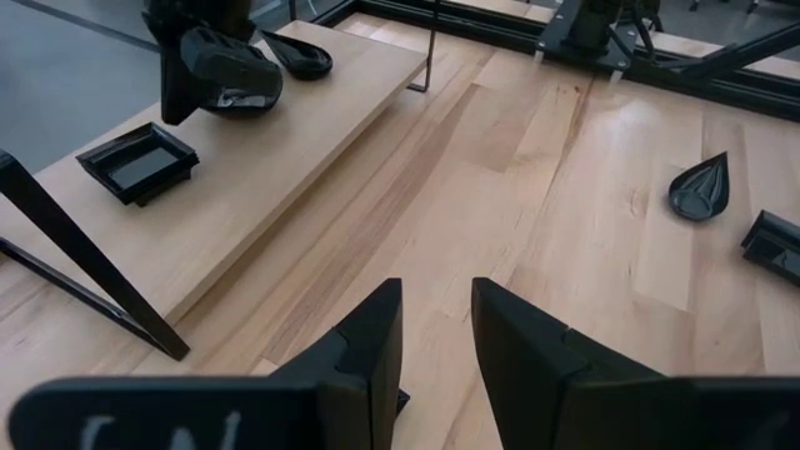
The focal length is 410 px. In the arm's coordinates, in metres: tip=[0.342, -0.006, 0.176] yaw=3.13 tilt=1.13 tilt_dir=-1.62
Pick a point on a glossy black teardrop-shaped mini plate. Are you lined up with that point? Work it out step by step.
Glossy black teardrop-shaped mini plate: pixel (701, 185)
Where the gripper would land if it went straight down: below the image
Gap right in the image ≈ 0.292 m
Gap up in the image ≈ 0.242 m
Image right, in the arm's axes = (cos(yaw), sin(yaw)) = (cos(3.13), sin(3.13)) = (-1.000, 0.012)
Image up, in the arm's axes = (-sin(yaw), cos(yaw)) = (-0.012, -1.000)
Move = gap right × image right + gap up × image up = 0.292 × (-1.000, 0.012) + 0.242 × (-0.012, -1.000) = (-0.295, -0.238) m
Target = tip + move = (0.342, -0.006) + (-0.295, -0.238) = (0.047, -0.244) m
Length of the move = √((-0.295)² + (-0.238)²) = 0.379 m
Lined up (within 0.02 m)? 0.379 ≥ 0.02, so no
